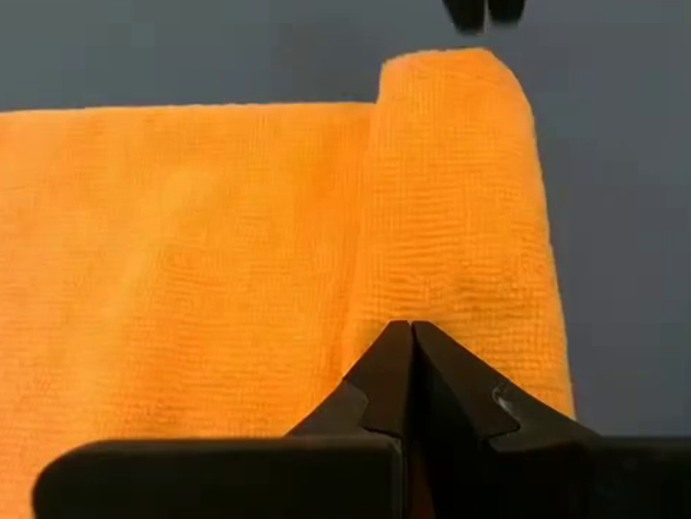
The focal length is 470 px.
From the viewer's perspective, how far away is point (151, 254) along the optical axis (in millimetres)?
126

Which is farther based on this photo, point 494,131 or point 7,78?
point 7,78

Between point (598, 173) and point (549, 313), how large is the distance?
0.211 feet

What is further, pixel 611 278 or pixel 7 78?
pixel 7 78

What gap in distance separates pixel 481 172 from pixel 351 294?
4.4 cm

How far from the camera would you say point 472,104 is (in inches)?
4.76

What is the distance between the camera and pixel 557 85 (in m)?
0.160

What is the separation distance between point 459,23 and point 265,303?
0.333 ft

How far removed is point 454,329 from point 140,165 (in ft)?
0.339

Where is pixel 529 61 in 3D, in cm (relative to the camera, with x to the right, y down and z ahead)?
(6.7, -7.2, 16.7)

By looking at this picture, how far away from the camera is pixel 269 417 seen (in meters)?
0.106

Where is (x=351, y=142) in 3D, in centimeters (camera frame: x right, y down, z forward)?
(0.2, -3.5, 13.9)

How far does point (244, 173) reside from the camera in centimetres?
13.7

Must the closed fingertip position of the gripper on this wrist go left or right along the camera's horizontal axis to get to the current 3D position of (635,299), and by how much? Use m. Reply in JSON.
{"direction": "right", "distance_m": 0.062}

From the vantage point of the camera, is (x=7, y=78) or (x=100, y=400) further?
(x=7, y=78)

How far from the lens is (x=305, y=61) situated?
173 mm

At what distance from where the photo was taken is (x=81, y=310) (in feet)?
0.398

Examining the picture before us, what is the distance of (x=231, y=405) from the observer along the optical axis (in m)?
0.108

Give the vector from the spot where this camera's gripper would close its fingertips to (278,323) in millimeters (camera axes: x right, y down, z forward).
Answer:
(-31, -4, 7)

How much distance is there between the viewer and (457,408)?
0.220ft

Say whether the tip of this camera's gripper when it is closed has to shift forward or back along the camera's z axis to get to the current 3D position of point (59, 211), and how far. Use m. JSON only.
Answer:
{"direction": "forward", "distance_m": 0.028}

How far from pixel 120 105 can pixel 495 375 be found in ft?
0.513

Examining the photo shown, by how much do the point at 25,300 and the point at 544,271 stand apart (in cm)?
13.1

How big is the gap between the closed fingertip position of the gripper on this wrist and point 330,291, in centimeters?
2.4

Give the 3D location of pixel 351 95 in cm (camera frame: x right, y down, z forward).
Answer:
(0.2, -5.7, 16.3)
